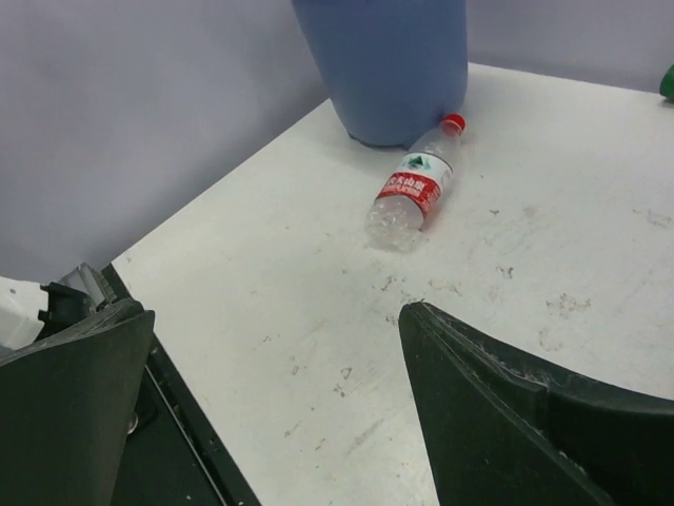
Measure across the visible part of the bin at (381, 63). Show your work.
Real size: about 20.3 cm
Opposite edges: (321, 74), (467, 74)
Size in pixels = 467 - 321 = 146 px
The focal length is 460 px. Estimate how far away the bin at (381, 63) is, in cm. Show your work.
Distance from the camera = focal length * real size / size in pixels = 460 * 20.3 / 146 = 64.0 cm
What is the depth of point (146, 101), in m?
0.754
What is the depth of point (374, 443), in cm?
42.8
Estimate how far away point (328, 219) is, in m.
0.662
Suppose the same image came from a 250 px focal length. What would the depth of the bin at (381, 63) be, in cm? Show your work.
Distance from the camera = focal length * real size / size in pixels = 250 * 20.3 / 146 = 34.8 cm
